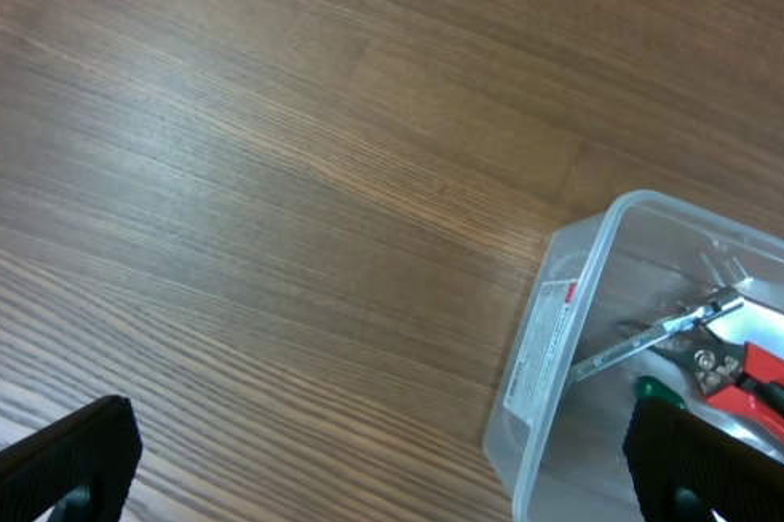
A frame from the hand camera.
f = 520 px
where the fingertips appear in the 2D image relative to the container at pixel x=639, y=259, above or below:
below
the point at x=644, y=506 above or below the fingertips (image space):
below
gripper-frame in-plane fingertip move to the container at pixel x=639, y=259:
17.5 centimetres right, 9.9 centimetres down
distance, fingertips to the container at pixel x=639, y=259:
31.7 centimetres
